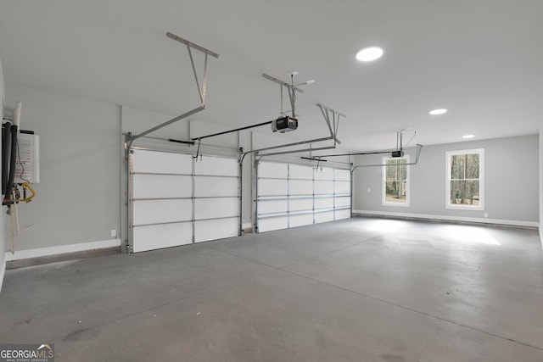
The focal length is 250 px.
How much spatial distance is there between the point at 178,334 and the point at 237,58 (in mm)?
2890

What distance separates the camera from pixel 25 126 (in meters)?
3.95

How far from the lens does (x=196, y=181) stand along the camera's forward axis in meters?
5.82

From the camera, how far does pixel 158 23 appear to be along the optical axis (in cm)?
234

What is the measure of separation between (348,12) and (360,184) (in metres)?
9.64

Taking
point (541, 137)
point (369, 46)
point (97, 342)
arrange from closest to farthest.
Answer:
point (97, 342) < point (369, 46) < point (541, 137)

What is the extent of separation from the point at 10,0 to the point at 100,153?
2.89 m

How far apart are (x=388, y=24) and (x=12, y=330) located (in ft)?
14.2

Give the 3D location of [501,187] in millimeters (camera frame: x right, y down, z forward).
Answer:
(7200, 212, 7891)

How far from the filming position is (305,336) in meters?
2.11

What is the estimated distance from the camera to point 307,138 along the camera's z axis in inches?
318

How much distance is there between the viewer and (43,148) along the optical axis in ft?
13.3

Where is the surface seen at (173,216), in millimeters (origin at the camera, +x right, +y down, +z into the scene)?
(-2093, 761, 5391)

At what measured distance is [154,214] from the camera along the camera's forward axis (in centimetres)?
512

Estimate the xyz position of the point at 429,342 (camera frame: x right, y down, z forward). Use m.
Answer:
(1.28, 1.31, 2.04)

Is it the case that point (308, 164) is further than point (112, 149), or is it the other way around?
point (308, 164)

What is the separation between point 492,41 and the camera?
8.50 ft

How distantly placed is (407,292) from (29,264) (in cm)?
546

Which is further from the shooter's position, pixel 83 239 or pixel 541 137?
pixel 541 137

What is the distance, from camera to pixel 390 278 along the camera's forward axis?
348cm

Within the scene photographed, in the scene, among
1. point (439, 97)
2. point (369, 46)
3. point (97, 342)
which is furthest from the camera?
point (439, 97)

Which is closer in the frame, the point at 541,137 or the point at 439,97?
the point at 439,97

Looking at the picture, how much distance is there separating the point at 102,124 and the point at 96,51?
210 centimetres
